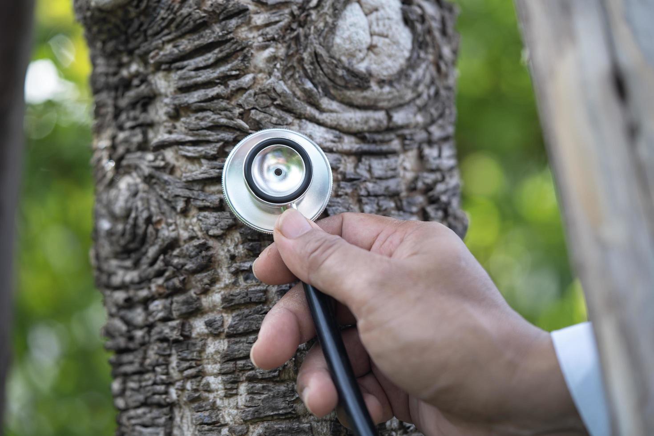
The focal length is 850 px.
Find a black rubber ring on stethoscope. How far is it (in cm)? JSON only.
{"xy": [273, 197], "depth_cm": 35.0}
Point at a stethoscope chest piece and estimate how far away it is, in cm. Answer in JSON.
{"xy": [276, 177], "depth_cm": 35.7}
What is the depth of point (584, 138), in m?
0.273
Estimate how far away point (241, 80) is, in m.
0.366
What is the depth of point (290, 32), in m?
0.368
